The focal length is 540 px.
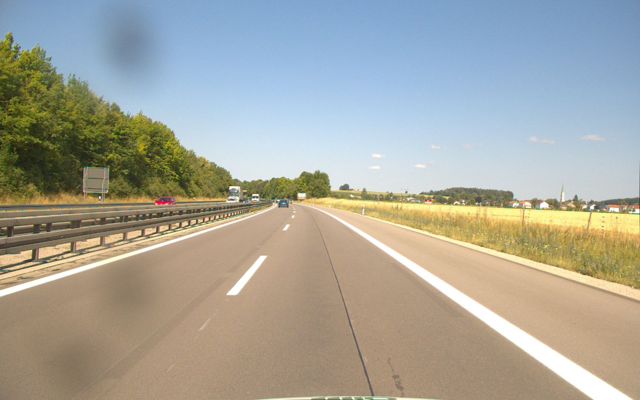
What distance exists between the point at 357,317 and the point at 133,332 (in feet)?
8.93

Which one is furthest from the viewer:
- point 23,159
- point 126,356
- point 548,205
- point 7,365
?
point 23,159

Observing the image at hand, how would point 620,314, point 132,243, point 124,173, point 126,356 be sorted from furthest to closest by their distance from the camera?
point 124,173
point 132,243
point 620,314
point 126,356

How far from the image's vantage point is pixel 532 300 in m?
8.24

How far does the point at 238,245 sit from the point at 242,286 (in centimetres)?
789

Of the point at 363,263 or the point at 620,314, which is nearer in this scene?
the point at 620,314

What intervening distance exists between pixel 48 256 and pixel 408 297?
9480 mm

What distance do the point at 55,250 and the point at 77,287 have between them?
5.96 m

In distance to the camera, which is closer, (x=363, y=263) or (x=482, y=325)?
(x=482, y=325)

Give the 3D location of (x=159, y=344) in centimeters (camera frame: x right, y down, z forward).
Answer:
(-174, 148, 566)

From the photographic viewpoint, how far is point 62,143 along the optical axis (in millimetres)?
53426

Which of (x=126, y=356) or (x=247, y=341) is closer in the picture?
(x=126, y=356)

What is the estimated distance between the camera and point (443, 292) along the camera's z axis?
8794 millimetres

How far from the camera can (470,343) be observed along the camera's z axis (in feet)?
18.7

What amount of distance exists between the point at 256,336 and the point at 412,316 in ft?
7.13

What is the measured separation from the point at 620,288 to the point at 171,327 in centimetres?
775

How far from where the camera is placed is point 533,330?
6289 millimetres

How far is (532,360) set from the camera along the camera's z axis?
510 cm

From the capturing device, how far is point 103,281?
9759mm

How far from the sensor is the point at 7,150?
1731 inches

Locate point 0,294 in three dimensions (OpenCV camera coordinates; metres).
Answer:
(-5.07, 1.45, 8.41)

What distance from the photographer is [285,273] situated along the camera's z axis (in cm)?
1086

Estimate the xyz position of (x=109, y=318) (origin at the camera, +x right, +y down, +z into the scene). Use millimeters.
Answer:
(-2708, 1452, 6752)
